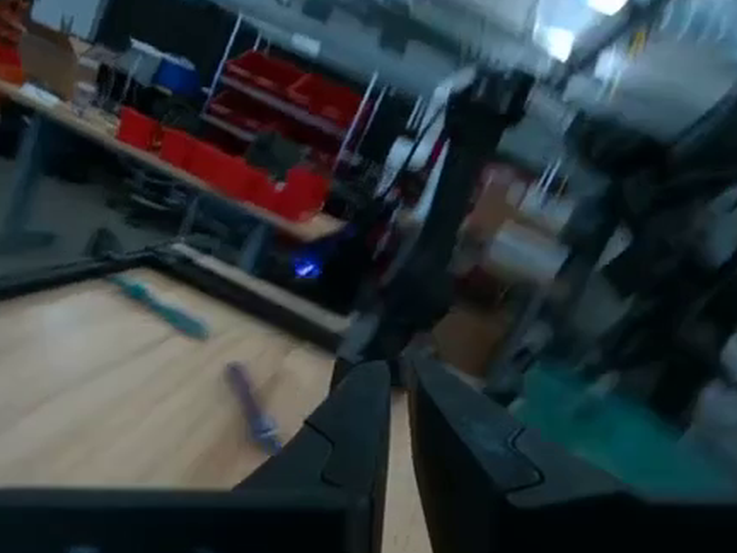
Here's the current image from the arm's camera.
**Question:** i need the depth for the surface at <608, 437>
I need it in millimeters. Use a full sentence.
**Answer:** In this image, the depth of the surface at <608, 437> is roughly 718mm.

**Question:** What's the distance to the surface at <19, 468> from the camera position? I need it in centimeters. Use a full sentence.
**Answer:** The range from the camera to the surface at <19, 468> is 33.3cm.

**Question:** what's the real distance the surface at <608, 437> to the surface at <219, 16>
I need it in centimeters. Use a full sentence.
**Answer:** Going straight from the surface at <608, 437> to the surface at <219, 16> covers 473.9cm.

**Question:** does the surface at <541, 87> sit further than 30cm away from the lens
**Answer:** yes

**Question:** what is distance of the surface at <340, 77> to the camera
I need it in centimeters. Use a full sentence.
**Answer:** The z-distance from the camera to the surface at <340, 77> is 444.4cm.

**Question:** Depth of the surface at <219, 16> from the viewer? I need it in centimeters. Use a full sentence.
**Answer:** The distance between the lens and the surface at <219, 16> is 453.7cm.

